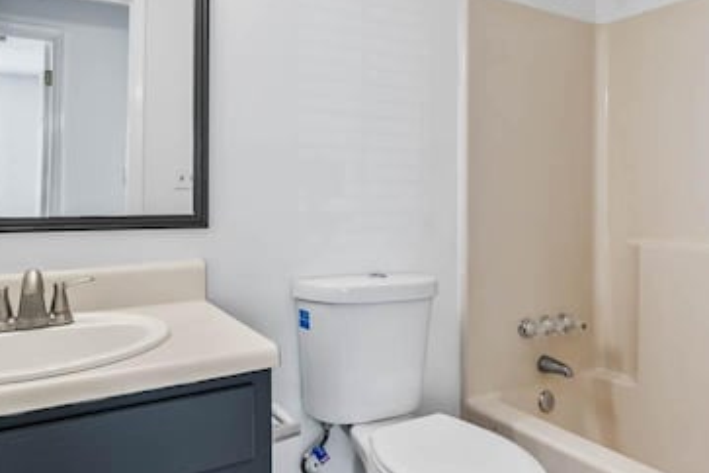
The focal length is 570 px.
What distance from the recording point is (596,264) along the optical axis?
2.24m

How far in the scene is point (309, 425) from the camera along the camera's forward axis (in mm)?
1713

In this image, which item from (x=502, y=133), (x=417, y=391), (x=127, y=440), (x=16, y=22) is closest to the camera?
(x=127, y=440)

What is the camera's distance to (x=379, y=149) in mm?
1784

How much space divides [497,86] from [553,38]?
1.18ft

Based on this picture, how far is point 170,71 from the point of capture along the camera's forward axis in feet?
4.86

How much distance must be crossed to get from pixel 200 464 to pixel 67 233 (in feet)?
2.29

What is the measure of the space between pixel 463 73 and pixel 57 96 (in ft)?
3.95

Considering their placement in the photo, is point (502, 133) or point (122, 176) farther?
point (502, 133)

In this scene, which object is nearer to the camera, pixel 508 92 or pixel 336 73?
pixel 336 73

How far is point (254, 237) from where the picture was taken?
1.61 metres

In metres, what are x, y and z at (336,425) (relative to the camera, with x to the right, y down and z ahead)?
(-0.05, 0.54, 1.66)

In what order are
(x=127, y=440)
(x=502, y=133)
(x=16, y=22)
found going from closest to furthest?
(x=127, y=440) → (x=16, y=22) → (x=502, y=133)

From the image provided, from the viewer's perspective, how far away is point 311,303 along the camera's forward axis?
1589 mm

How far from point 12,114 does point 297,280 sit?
2.59 feet

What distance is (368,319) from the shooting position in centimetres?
156

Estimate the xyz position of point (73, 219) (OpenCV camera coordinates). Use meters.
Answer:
(-0.65, -0.04, 1.39)

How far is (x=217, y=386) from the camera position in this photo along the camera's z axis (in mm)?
998

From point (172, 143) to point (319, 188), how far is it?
1.39 feet

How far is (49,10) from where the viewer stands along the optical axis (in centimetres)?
137

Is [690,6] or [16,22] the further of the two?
[690,6]

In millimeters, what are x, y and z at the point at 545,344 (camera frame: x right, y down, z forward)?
(720, 404, 2105)

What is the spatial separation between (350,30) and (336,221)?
579 mm
